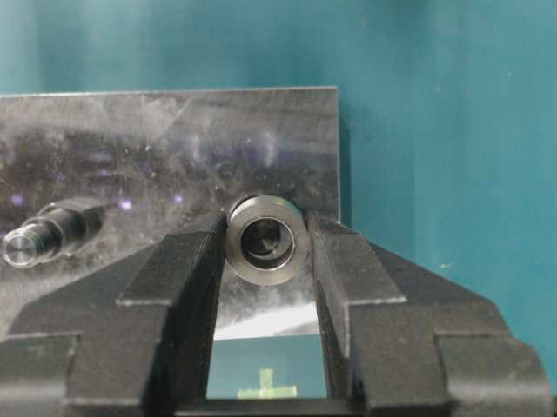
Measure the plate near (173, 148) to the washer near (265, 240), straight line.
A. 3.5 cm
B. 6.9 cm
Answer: B
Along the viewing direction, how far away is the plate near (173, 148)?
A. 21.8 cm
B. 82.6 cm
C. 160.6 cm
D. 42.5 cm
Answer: A
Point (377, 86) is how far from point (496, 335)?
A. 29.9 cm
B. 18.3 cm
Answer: B
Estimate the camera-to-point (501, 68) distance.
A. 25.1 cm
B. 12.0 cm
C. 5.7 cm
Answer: A
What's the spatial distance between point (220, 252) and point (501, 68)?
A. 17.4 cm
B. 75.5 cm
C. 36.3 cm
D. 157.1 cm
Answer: A
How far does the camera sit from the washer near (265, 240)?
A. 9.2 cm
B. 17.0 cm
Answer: B
